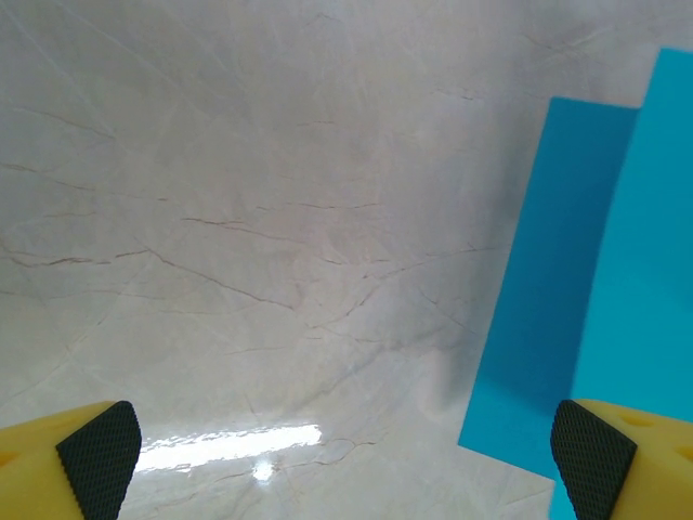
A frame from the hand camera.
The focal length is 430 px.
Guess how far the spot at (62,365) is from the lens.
around 5.1 in

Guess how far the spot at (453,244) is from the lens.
around 8.8 in

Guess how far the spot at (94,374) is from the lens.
around 5.3 in

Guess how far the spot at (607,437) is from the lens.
around 2.9 in

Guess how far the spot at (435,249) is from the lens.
around 8.5 in

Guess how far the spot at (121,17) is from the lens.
around 5.1 in

